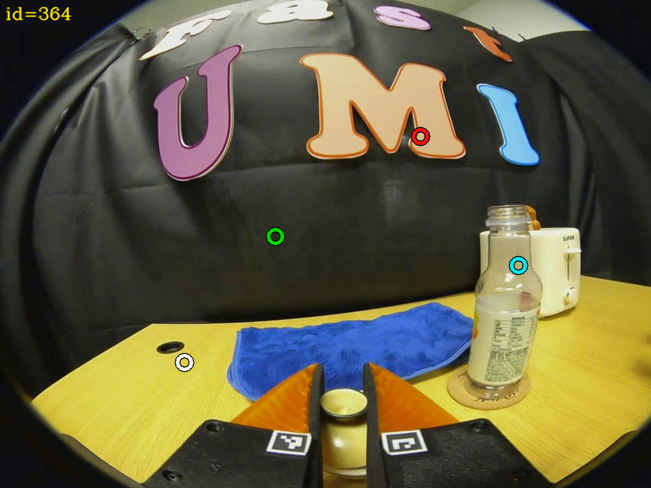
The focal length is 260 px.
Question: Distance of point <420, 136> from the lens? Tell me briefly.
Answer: 18.6 in, roughly.

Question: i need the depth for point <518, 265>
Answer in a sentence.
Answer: The camera is 6.2 in from point <518, 265>.

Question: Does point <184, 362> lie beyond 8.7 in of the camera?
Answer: yes

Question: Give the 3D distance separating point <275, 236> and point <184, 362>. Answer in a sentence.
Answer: It comes to 12.1 in.

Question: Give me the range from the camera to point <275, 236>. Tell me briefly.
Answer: Roughly 18.9 in.

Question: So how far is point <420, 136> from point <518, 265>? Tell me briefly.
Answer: Just about 16.8 in.

